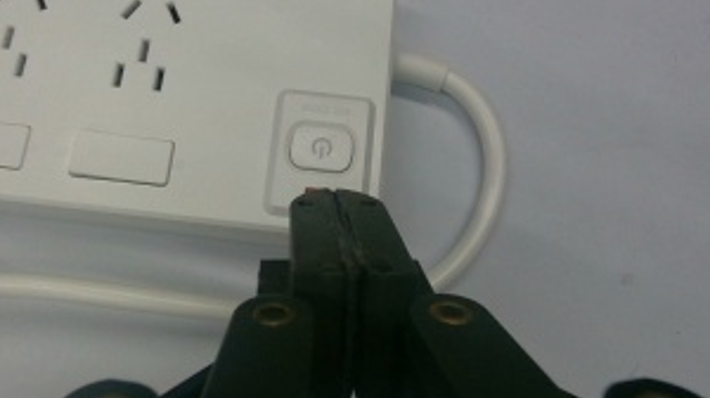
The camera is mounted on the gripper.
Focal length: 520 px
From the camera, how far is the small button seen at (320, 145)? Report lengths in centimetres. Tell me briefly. The camera sees the small button seen at (320, 145) at a depth of 15 centimetres.
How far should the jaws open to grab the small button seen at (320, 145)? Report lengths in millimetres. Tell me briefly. For the small button seen at (320, 145), the width is 18 millimetres.
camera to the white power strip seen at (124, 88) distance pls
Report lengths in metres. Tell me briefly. The distance between the lens and the white power strip seen at (124, 88) is 0.16 metres.
